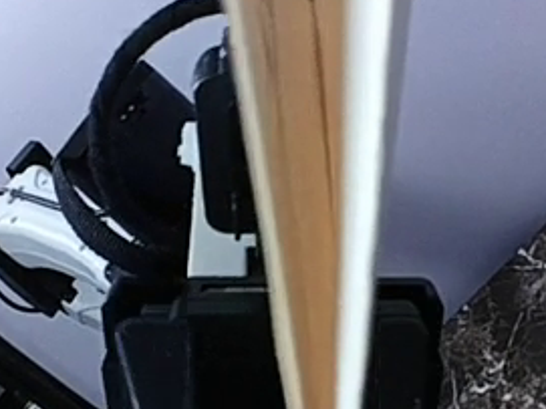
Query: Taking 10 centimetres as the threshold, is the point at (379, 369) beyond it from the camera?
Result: Yes.
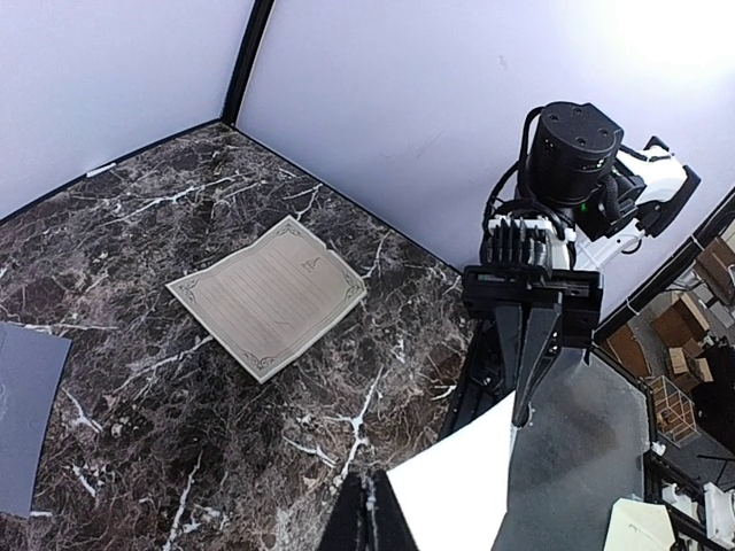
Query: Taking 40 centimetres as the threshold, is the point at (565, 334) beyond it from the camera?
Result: No.
